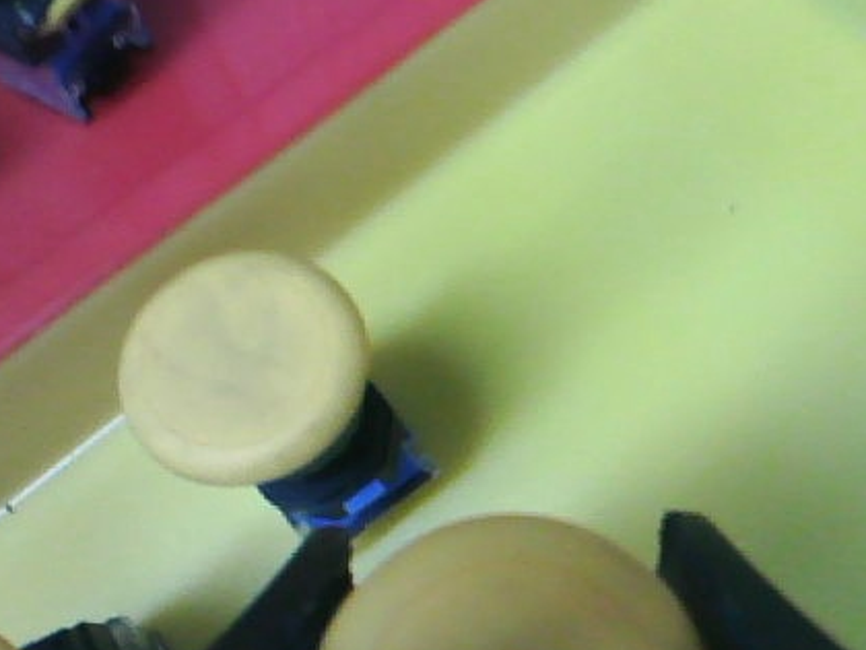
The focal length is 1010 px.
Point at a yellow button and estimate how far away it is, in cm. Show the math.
Pixel: (246, 355)
Opposite edges: (120, 368), (368, 368)
Size in pixels = 368 - 120 = 248 px
Physical size ≈ 3.7 cm
Distance = focal length · physical size / size in pixels = 1010 · 3.7 / 248 = 15.1 cm
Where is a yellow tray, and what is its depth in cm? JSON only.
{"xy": [759, 223], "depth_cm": 23.7}
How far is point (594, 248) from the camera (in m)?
0.238
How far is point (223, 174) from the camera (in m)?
0.217
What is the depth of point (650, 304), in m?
0.232
